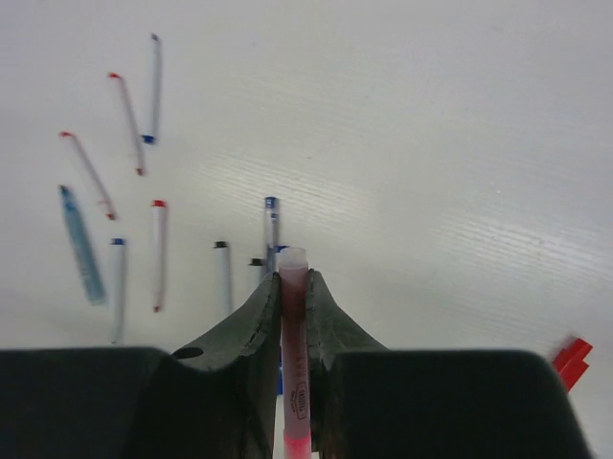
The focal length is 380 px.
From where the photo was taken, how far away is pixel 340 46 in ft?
0.88

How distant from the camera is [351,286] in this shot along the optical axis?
0.26 metres

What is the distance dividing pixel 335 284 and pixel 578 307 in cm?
15.2

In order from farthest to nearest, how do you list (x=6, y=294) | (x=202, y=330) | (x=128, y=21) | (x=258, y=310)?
(x=6, y=294) → (x=128, y=21) → (x=202, y=330) → (x=258, y=310)

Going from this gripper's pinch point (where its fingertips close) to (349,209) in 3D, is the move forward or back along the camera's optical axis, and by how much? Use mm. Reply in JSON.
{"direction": "forward", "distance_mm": 116}

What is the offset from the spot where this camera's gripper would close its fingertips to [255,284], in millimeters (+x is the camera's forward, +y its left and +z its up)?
(128, 33, -19)

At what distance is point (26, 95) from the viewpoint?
329 mm

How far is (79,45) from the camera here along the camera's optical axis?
318 mm

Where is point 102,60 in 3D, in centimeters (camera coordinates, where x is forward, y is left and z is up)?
(31.3, 17.2, 14.4)

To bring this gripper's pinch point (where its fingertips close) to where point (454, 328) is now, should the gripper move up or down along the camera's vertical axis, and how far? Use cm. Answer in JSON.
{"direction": "down", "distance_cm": 4.4}

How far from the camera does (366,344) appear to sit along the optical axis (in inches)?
3.12

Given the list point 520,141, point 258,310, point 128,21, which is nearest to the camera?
point 258,310

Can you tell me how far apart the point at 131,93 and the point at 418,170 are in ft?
0.77

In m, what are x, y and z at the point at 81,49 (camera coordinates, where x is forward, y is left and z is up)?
(0.318, 0.192, 0.156)

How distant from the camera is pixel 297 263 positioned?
0.14m

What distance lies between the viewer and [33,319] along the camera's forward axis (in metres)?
0.32

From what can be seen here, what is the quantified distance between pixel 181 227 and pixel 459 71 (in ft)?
0.75

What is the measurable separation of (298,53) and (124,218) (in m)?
0.19

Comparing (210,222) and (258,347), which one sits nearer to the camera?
(258,347)

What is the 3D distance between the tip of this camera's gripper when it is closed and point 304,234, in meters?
0.12

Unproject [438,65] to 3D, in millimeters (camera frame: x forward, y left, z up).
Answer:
(254, -88, 113)

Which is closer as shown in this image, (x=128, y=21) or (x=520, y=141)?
(x=520, y=141)

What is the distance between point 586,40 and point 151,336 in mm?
365

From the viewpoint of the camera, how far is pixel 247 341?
0.08m

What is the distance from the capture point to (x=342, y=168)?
0.27m

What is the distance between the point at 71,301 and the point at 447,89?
33.6 centimetres

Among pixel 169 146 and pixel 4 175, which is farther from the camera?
pixel 4 175
